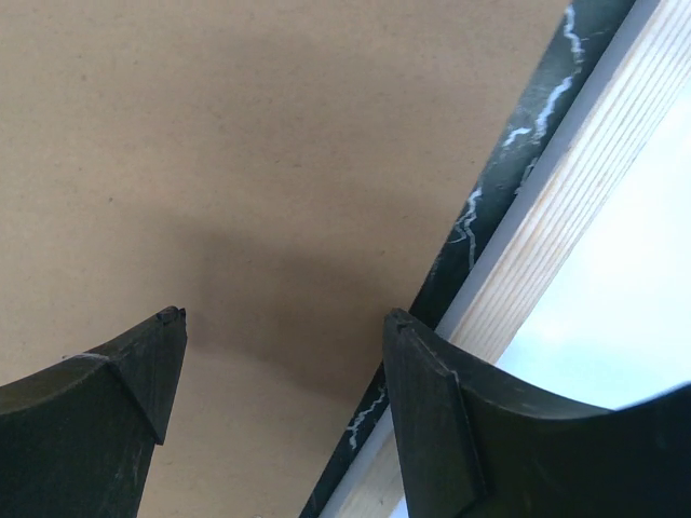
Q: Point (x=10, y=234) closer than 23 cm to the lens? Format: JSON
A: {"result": true}
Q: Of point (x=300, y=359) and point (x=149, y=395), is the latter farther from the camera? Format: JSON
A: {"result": false}
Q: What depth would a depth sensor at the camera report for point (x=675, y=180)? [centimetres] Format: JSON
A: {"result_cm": 13.4}
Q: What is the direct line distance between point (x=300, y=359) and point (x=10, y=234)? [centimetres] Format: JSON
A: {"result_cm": 12.3}
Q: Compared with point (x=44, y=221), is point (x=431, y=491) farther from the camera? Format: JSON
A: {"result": false}
